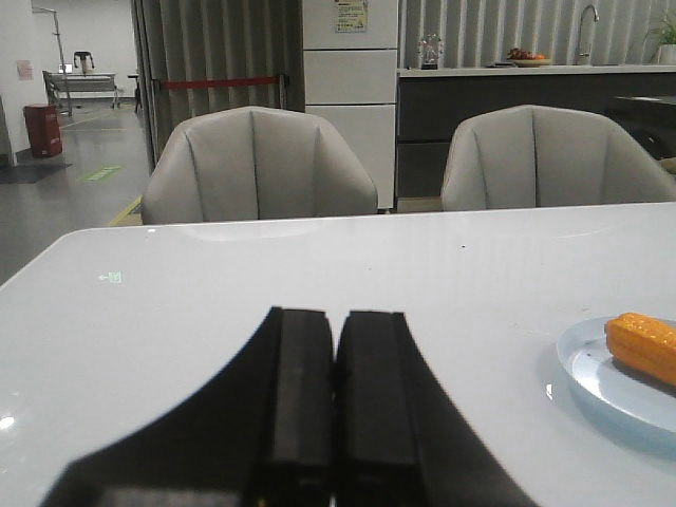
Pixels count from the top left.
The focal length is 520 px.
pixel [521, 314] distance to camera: 56.8 cm.
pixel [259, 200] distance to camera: 120.1 cm.
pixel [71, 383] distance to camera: 45.6 cm.
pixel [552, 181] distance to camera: 114.6 cm.
